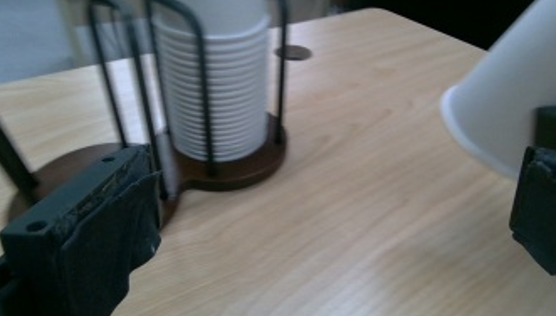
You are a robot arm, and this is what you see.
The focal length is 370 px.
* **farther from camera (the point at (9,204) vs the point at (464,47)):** The point at (464,47).
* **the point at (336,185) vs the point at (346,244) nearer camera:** The point at (346,244).
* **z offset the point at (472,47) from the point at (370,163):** 20.8 centimetres.
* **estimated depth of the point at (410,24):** 57.9 centimetres.
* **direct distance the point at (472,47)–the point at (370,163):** 33.6 centimetres.
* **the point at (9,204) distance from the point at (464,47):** 55.0 centimetres.
